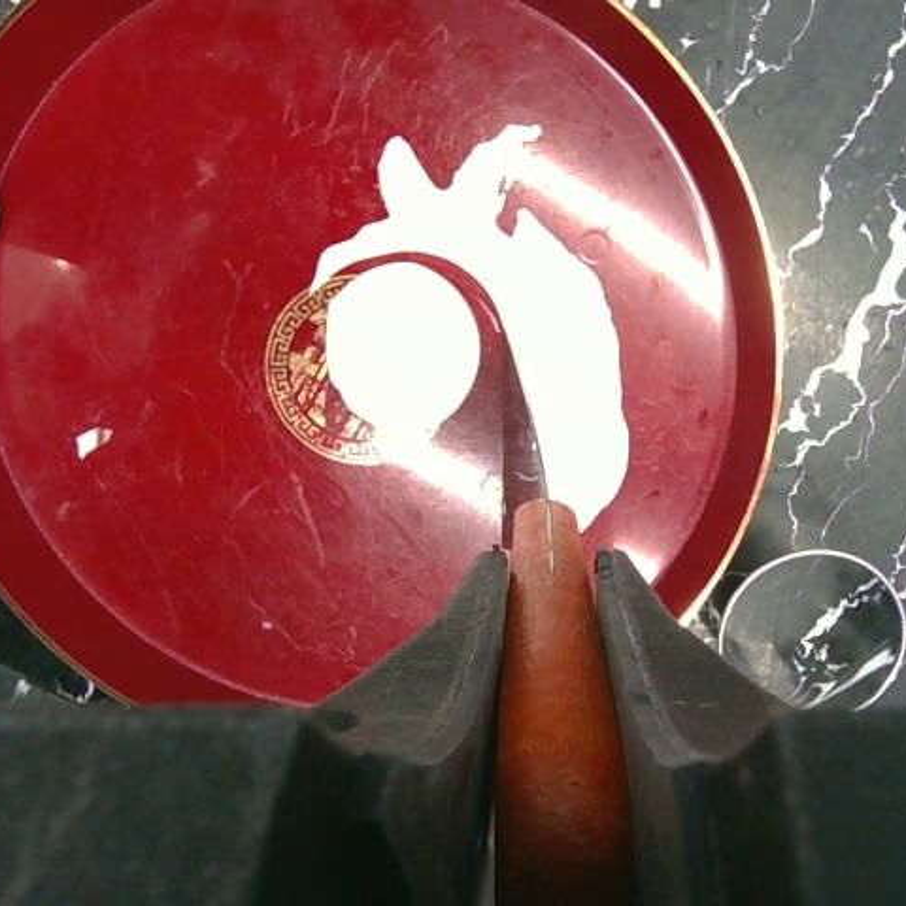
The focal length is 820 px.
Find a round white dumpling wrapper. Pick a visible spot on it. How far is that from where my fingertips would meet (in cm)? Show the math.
Where the fingertips would meet: at (526, 558), depth ≈ 14.9 cm
Round white dumpling wrapper: at (399, 325), depth ≈ 30.0 cm
Forward = object depth - fingertip depth = 30.0 - 14.9 = 15.1 cm
Right of the fingertips ≈ -5.5 cm
Down from the fingertips ≈ -6.7 cm
Straight-line distance = √(forward² + right² + down²) = √(15.1² + (-5.5)² + (-6.7)²) = 17.4 cm
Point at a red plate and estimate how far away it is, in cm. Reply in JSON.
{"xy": [204, 538], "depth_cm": 31.4}
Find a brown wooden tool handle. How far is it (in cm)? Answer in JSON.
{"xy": [565, 850], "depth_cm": 8.6}
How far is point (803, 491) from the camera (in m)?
0.322
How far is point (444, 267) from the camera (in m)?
0.296
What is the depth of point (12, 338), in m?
0.297
